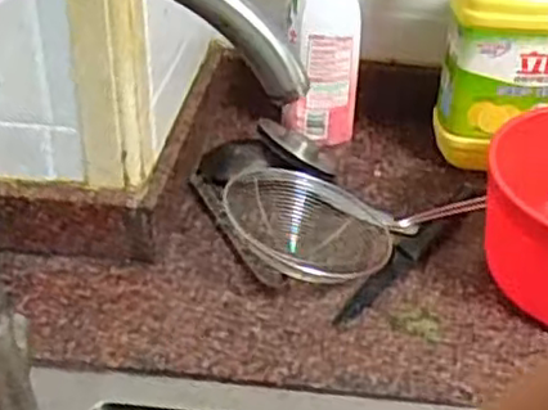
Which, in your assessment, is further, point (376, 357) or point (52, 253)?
point (52, 253)

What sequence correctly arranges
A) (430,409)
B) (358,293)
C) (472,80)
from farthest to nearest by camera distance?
(472,80)
(358,293)
(430,409)

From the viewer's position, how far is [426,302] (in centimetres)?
64.3

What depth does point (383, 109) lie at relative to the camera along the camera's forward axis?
80.7cm

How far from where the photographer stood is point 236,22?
325 millimetres

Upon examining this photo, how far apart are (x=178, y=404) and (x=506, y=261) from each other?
0.246 meters

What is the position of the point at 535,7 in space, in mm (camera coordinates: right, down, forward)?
(214, -161, 667)

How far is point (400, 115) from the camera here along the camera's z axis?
809 mm

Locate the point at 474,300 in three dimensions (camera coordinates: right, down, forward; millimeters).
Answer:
(153, 73, 643)

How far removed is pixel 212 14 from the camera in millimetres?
325

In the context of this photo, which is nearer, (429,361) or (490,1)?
(429,361)

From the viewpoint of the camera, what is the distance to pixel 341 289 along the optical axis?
0.651 meters

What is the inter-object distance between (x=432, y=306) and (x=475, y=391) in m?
0.082

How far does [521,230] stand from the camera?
573 mm

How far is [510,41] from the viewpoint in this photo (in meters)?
0.688

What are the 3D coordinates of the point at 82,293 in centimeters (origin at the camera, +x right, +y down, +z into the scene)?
(-14.1, 6.5, 64.7)

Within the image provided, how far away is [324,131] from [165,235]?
200mm

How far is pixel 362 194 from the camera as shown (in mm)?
744

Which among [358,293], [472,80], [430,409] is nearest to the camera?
[430,409]

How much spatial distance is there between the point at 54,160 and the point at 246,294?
0.176 m

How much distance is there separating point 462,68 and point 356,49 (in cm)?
9.4

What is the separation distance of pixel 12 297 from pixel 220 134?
24.9cm
